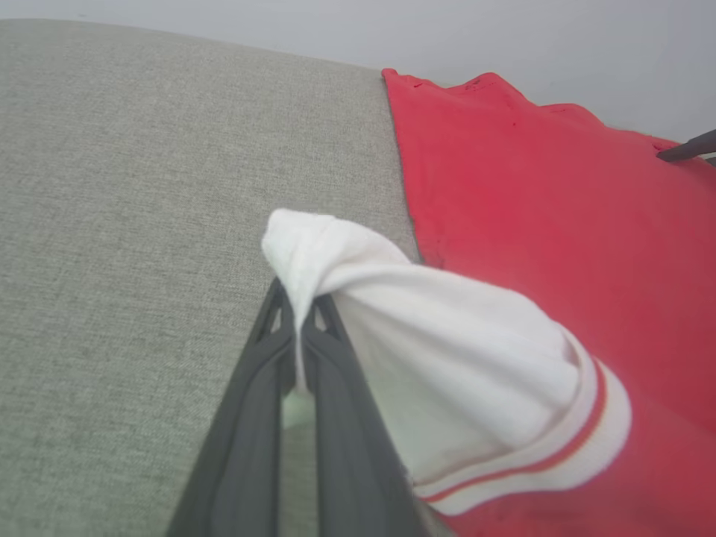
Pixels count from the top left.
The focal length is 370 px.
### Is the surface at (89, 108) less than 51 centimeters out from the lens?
Yes.

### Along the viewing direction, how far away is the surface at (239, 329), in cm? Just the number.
14.5

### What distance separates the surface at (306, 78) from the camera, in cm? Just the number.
29.8

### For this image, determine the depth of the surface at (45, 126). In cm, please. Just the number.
18.8

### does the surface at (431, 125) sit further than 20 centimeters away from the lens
Yes.

